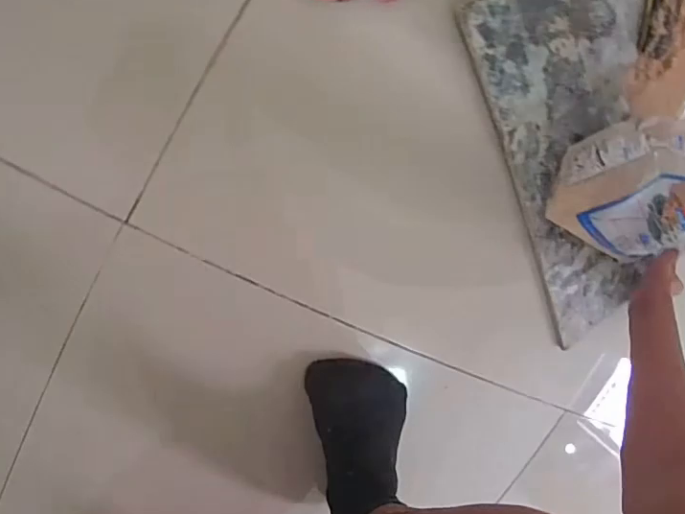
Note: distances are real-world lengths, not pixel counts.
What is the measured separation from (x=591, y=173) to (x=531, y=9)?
167mm

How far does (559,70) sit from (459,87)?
0.120 metres

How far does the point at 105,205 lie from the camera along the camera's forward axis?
0.456 metres

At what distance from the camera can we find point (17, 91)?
404 millimetres

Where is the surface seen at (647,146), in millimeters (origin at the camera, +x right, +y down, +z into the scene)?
(280, -92, 481)

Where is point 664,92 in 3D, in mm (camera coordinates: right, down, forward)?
(385, -181, 605)

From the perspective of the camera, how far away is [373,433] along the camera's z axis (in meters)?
0.610

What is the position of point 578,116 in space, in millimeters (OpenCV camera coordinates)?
(250, -141, 574)

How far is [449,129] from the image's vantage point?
534 millimetres

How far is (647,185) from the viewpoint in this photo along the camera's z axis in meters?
0.503

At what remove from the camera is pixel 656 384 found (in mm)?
451

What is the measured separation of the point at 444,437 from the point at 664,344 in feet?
0.891

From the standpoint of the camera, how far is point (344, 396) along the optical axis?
593mm

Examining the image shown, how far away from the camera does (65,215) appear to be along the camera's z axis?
450mm

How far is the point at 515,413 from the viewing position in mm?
687
